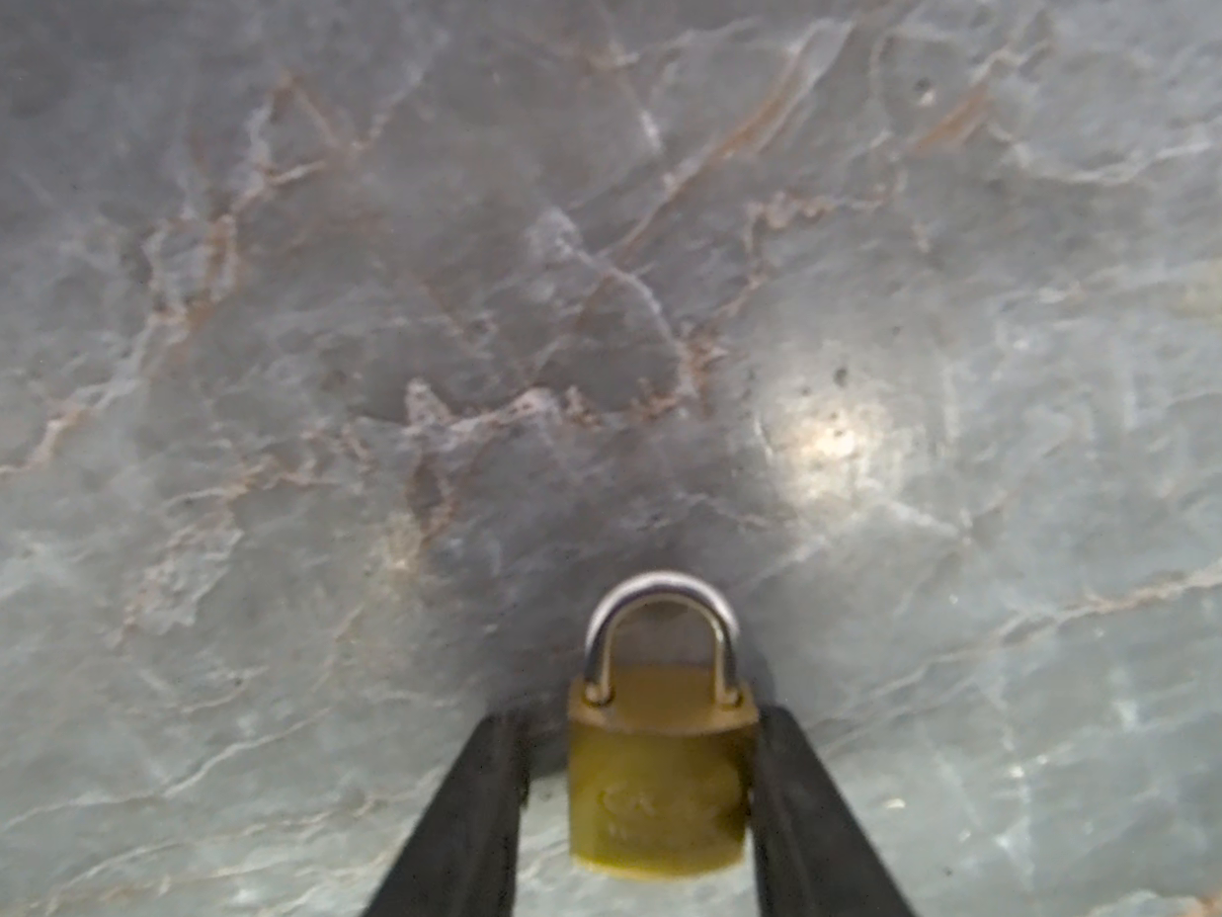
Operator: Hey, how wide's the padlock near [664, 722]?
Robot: 2.5 centimetres
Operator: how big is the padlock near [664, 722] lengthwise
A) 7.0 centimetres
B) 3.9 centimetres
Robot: B
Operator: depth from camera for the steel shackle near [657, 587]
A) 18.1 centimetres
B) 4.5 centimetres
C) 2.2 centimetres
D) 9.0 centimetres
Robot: D
